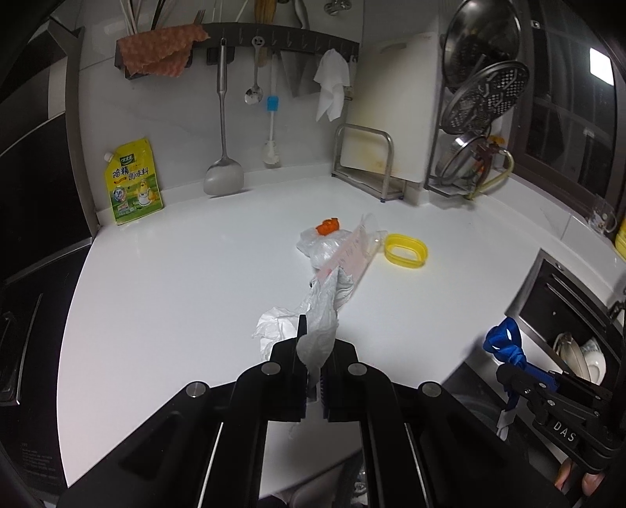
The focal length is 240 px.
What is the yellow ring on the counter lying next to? Crumpled plastic bags
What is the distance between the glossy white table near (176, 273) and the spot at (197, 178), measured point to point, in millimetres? I get 311mm.
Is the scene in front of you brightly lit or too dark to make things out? Brightly lit
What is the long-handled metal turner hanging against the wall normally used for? It is used for stirring and flipping food while cooking.
